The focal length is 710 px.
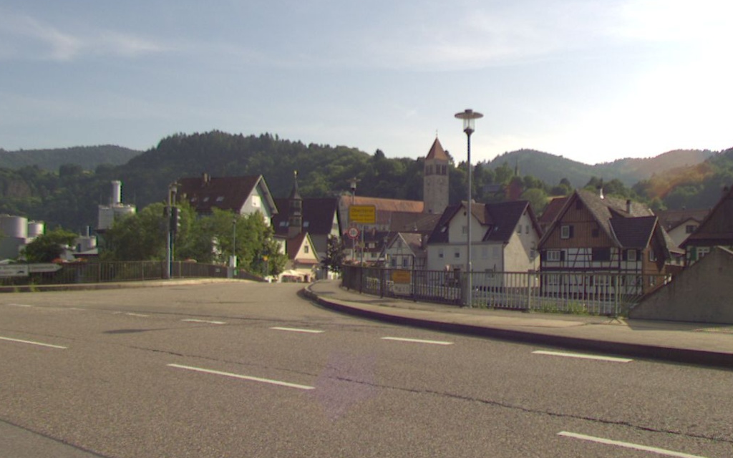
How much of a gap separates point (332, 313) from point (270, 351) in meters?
8.09

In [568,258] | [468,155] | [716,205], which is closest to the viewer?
[468,155]

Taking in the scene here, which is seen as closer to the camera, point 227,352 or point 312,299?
point 227,352

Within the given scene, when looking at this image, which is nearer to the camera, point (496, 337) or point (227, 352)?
point (227, 352)

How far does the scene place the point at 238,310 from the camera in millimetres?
19555

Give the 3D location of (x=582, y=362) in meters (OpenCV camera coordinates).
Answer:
(2.90, 1.73, 9.33)

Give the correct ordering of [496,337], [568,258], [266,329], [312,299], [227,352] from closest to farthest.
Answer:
[227,352] < [496,337] < [266,329] < [312,299] < [568,258]

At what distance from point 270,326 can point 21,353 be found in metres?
5.11

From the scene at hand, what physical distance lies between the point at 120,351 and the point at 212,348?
1406mm

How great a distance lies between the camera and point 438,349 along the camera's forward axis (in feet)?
36.5

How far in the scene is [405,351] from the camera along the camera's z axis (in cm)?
1084

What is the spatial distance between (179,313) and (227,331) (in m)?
4.94

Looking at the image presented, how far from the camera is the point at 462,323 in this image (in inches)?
530

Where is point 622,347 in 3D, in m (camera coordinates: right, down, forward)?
(3.64, 1.63, 9.88)

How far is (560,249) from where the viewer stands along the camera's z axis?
76866 mm

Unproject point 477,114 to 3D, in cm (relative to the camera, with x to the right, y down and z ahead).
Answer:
(294, -291, 1864)

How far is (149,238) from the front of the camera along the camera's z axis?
77.4m

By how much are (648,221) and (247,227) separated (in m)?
42.1

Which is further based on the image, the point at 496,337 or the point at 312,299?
the point at 312,299

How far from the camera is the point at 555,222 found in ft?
252

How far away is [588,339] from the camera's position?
10.5 m

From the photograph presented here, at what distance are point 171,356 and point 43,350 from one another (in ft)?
8.29

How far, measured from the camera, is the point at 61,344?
41.2 feet
